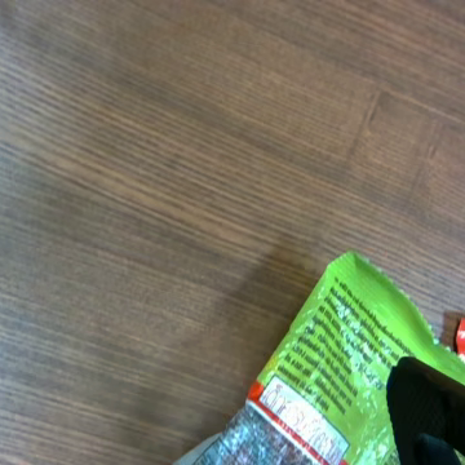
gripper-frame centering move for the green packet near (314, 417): 5 cm right, 7 cm down
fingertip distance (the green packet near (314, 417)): 10 cm
